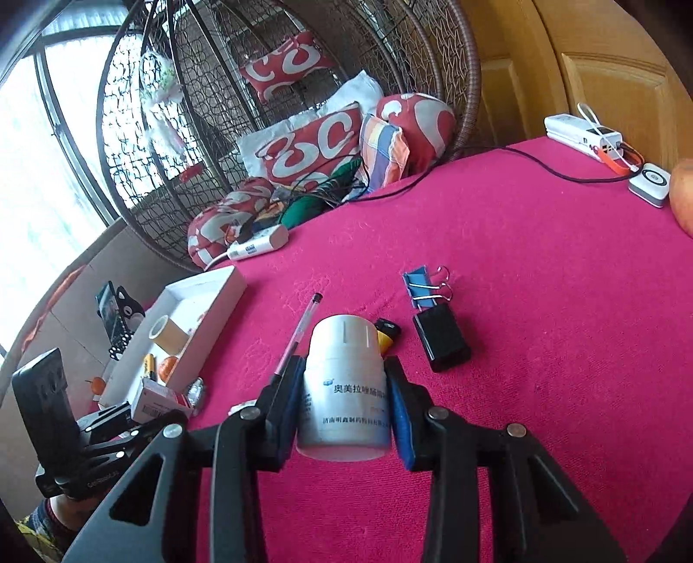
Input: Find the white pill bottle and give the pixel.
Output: (344, 390)
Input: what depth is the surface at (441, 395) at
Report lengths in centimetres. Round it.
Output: About 16 cm
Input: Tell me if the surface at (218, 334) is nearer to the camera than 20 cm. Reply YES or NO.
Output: NO
